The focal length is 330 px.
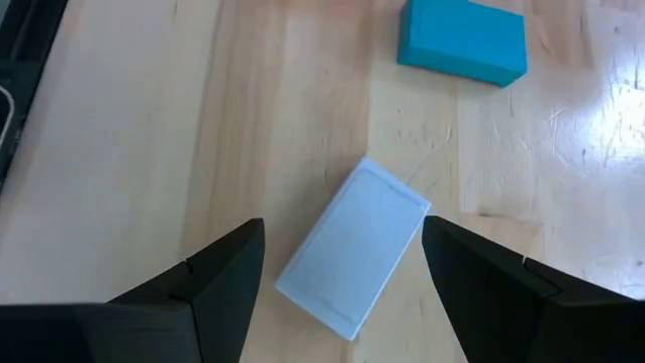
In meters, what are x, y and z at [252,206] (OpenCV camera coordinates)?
(-0.029, 0.011, 0.139)

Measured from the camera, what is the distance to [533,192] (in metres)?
0.163

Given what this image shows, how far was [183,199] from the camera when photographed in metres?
0.135

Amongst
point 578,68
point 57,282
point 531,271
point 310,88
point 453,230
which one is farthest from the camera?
point 578,68

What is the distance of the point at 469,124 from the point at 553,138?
0.160 feet

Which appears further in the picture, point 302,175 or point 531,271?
point 302,175

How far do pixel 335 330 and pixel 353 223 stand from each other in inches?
1.53

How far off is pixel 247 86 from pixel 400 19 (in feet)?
0.291

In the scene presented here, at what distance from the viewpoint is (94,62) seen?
0.142 meters

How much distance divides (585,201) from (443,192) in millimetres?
79

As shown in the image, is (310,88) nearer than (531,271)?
No

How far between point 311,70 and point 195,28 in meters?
0.057

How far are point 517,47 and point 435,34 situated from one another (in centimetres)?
4.4

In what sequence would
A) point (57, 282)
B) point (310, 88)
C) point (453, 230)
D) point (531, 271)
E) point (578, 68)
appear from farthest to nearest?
point (578, 68) > point (310, 88) > point (57, 282) > point (453, 230) > point (531, 271)

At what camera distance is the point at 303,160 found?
147mm

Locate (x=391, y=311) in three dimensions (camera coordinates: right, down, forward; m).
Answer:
(0.029, 0.054, 0.138)

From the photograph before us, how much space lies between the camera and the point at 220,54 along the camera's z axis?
0.500 feet

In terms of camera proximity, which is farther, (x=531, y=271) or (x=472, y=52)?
(x=472, y=52)

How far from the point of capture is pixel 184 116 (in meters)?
0.143

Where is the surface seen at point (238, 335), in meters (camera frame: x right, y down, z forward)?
(-0.021, 0.038, 0.082)

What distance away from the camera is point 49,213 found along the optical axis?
0.125 metres

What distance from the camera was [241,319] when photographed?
84mm

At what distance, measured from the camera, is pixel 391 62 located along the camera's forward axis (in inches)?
6.57
